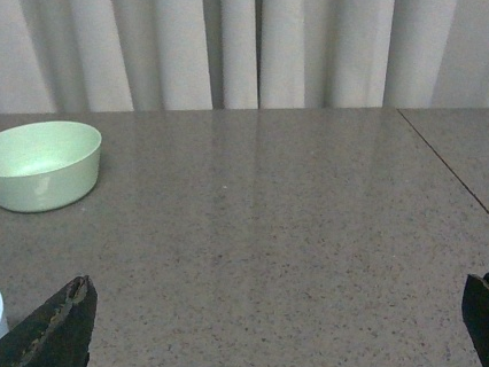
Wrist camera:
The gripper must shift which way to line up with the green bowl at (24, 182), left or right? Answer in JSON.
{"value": "left"}
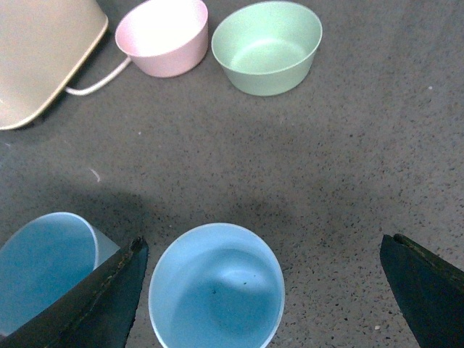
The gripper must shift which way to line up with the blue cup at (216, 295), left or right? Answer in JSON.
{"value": "left"}
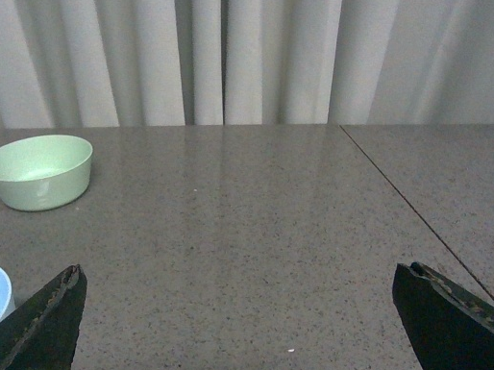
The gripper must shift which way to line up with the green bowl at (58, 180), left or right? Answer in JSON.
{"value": "left"}
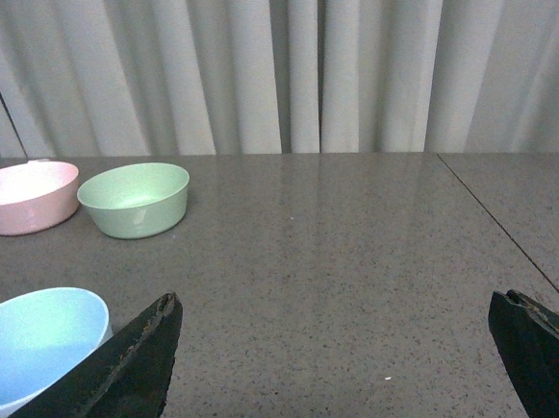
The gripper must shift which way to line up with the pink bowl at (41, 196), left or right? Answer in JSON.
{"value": "left"}
